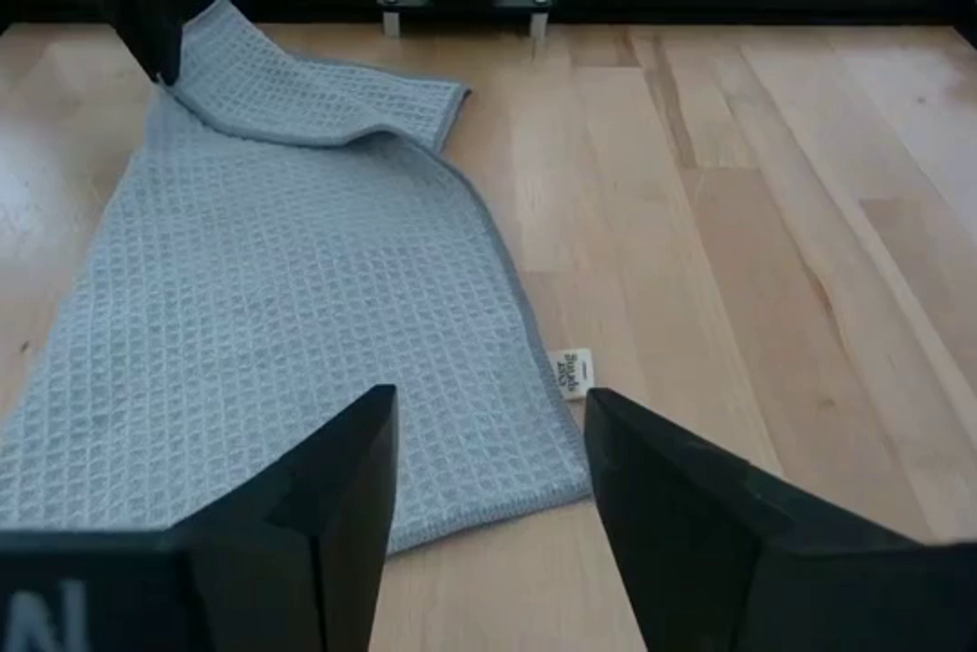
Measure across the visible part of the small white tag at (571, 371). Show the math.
Real size: about 2.4 cm
Edges: (569, 350), (576, 401)
Size in the image = sqrt((576 - 569)^2 + (401 - 350)^2) = 51 px
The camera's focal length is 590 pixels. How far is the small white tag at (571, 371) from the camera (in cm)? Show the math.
Distance = focal length * real size / size in the image = 590 * 2.4 / 51 = 27.8 cm
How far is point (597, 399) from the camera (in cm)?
10.0
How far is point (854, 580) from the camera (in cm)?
4.4
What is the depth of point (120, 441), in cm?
23.7
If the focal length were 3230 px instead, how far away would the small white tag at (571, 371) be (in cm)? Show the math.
Distance = focal length * real size / size in the image = 3230 * 2.4 / 51 = 152.0 cm
